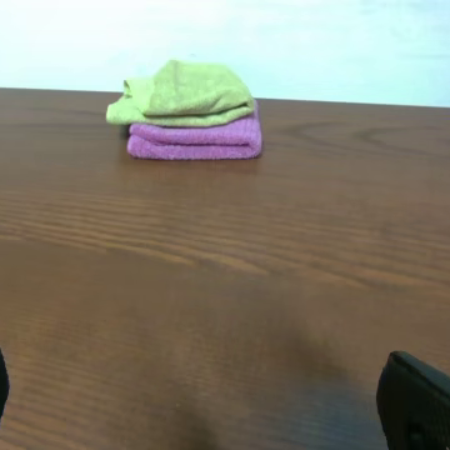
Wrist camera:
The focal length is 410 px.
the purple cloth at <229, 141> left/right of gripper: right
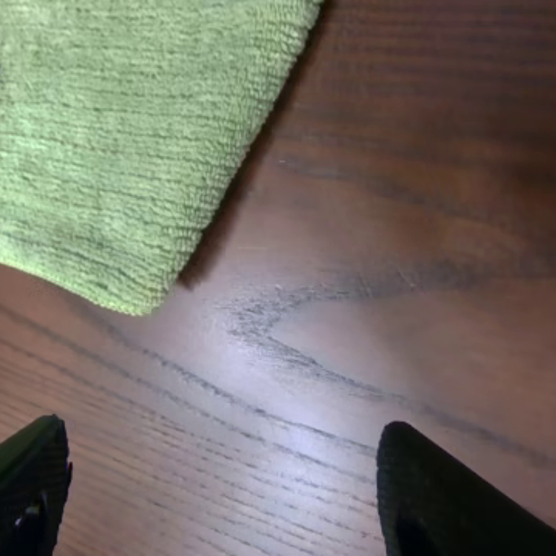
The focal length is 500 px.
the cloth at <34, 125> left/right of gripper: left
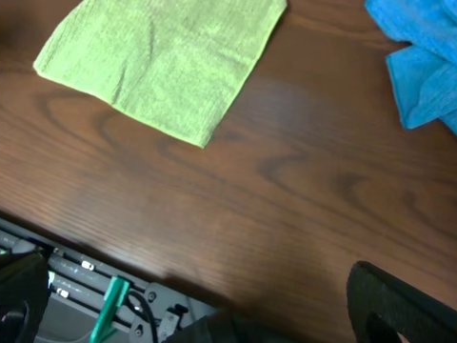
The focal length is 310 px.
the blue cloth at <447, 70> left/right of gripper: right
